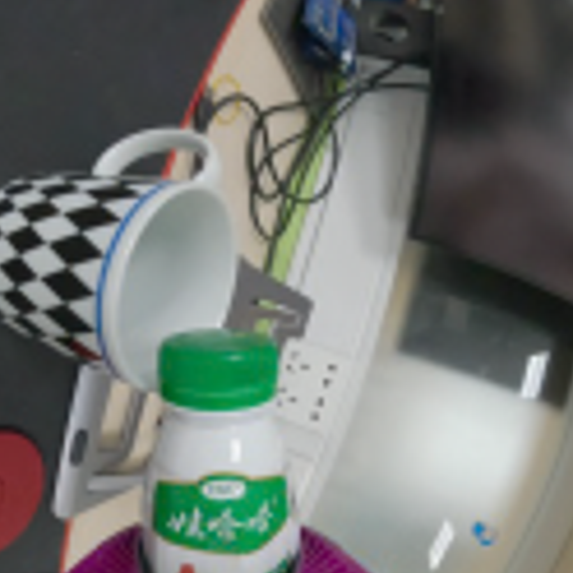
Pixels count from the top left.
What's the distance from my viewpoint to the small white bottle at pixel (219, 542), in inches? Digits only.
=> 3.5
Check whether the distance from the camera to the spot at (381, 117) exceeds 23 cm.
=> yep
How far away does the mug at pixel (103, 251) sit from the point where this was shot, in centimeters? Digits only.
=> 10.8
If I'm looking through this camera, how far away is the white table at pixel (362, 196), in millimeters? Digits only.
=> 476
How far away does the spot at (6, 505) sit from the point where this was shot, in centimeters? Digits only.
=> 16.9
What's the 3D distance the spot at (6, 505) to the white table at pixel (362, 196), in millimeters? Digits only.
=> 464
